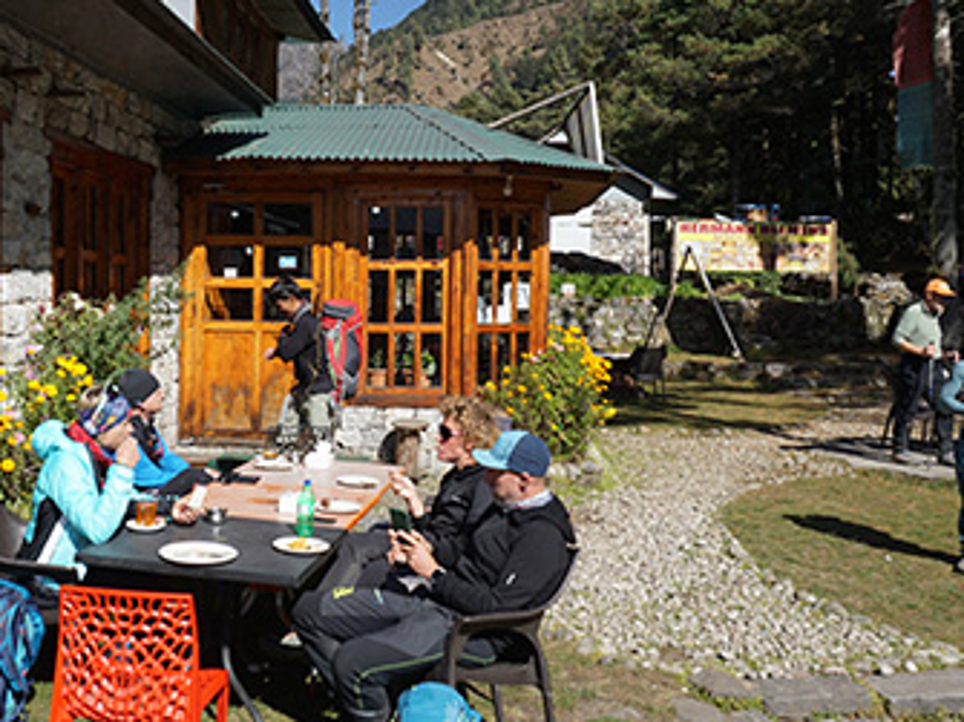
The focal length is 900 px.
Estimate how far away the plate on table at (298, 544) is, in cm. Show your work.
Opposite edges: (271, 543), (330, 547)
Physical size ≈ 26.4 cm
Apparent size = sqrt((330 - 271)^2 + (547 - 543)^2) = 59 px
Distance from the camera = focal length * physical size / apparent size = 900 * 26.4 / 59 = 402.7 cm
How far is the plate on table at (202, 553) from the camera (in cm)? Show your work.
Opposite edges: (157, 553), (238, 553)
Physical size ≈ 34.3 cm
Apparent size = 238 - 157 = 81 px
Distance from the camera = focal length * physical size / apparent size = 900 * 34.3 / 81 = 381.1 cm
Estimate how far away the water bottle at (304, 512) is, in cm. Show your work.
Opposite edges: (306, 479), (304, 538)
Physical size ≈ 28.0 cm
Apparent size = sqrt((306 - 304)^2 + (538 - 479)^2) = 59 px
Distance from the camera = focal length * physical size / apparent size = 900 * 28.0 / 59 = 427.1 cm
